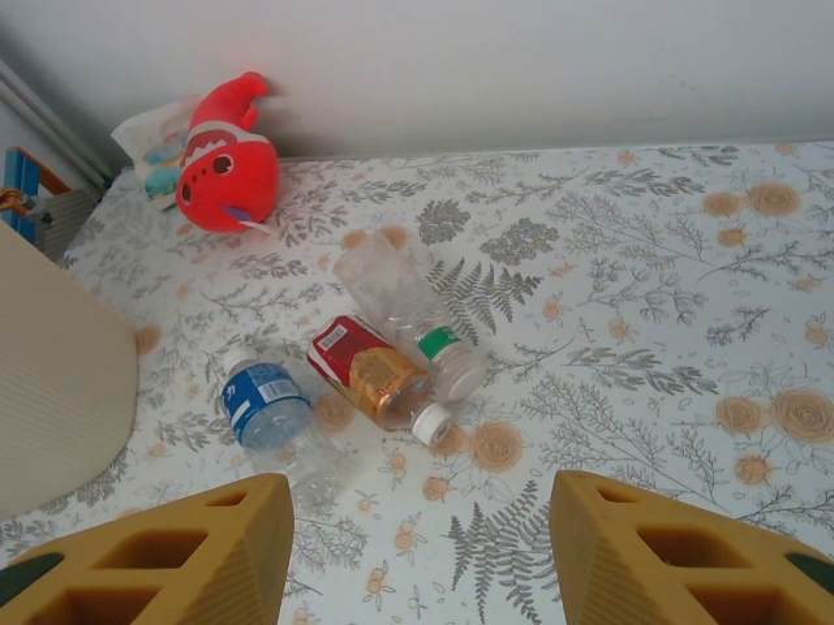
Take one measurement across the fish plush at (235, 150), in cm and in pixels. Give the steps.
Actual size ≈ 10.3 cm
Opposite edges: (187, 144), (277, 157)
Size in the image = √((277 − 187)² + (157 − 144)²) = 91 px
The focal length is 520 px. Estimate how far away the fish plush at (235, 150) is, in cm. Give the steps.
Depth = focal length × actual size ÷ size in the image = 520 × 10.3 ÷ 91 = 58.9 cm
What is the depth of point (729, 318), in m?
0.41
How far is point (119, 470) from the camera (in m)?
0.48
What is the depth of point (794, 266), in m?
0.41
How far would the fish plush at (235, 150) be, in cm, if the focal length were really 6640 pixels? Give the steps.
Depth = focal length × actual size ÷ size in the image = 6640 × 10.3 ÷ 91 = 751.6 cm
